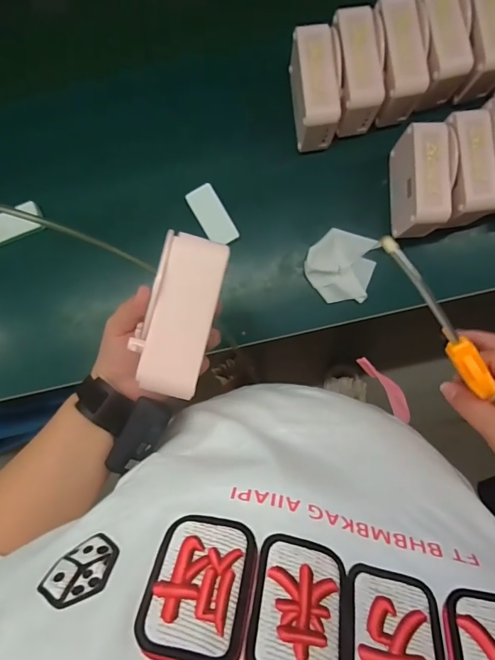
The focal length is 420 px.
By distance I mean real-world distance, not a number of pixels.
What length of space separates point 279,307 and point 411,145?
0.269 meters

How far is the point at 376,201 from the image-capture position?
61.0 centimetres

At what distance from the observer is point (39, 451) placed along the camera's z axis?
1.213 ft

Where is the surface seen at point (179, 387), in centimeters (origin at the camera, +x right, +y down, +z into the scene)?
(-5.2, 4.4, 32.3)

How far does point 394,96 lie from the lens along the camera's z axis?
0.530 metres

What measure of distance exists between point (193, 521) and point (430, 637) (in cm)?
11.1

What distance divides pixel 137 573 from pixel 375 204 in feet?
1.866

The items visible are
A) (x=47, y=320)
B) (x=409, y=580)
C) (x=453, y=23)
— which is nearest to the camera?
(x=409, y=580)

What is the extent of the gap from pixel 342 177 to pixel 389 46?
0.163 m

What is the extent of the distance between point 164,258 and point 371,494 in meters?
0.216

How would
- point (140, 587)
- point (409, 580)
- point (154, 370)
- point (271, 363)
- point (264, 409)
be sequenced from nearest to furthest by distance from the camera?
point (140, 587) < point (409, 580) < point (154, 370) < point (264, 409) < point (271, 363)

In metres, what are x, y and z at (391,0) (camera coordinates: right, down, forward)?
(0.178, -0.408, 0.522)

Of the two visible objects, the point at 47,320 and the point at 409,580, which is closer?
the point at 409,580

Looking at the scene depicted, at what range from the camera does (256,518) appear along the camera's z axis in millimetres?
197

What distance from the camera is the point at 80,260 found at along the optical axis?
0.856 m

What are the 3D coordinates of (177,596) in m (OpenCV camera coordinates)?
(-0.028, 0.106, 0.168)

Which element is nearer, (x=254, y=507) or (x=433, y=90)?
(x=254, y=507)

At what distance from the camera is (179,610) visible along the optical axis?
164mm

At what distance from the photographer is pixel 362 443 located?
0.310m

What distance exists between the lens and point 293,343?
1316 millimetres

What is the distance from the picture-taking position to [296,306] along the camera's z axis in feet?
2.031

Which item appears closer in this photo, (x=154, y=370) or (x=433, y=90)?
(x=154, y=370)

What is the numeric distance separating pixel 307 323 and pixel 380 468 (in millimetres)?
357
